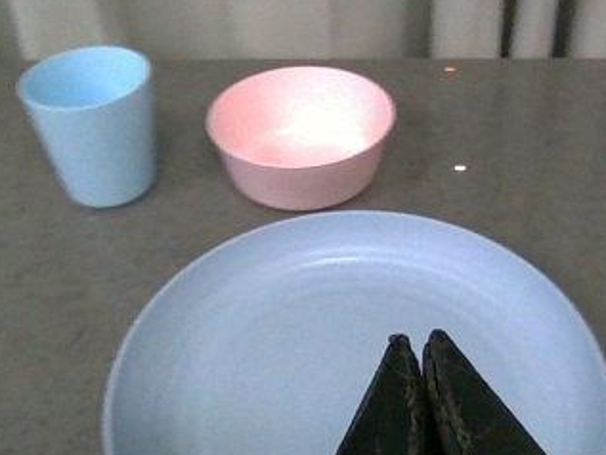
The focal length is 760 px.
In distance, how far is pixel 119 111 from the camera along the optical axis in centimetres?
45.1

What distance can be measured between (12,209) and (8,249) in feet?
0.137

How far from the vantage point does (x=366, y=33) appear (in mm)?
636

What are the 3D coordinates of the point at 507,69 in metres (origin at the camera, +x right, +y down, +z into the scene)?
(0.174, -0.134, 0.630)

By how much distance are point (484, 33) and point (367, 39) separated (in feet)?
0.322

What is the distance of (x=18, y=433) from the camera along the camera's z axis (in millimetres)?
369

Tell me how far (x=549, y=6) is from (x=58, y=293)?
17.04 inches

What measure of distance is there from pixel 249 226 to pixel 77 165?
4.38 inches

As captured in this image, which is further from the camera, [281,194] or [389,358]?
[281,194]

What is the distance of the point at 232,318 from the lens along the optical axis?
401 millimetres

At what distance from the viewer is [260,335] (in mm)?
396

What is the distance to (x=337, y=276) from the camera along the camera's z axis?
42.2 cm

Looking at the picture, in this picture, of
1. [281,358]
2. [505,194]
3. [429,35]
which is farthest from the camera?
[429,35]

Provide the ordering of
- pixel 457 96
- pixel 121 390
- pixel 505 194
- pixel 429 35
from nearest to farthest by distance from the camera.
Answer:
pixel 121 390 → pixel 505 194 → pixel 457 96 → pixel 429 35

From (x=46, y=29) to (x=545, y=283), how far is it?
0.473m

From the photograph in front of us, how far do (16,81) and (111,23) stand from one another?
9.4cm

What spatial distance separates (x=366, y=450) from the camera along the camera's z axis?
0.077 meters

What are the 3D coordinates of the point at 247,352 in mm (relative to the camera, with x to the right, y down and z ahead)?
(-27, 62, 388)

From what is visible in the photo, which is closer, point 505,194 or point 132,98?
point 132,98

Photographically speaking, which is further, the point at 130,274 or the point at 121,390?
the point at 130,274

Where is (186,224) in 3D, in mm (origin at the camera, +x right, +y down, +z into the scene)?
(-73, -2, 486)

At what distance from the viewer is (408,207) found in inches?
19.02

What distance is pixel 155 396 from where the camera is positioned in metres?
0.360
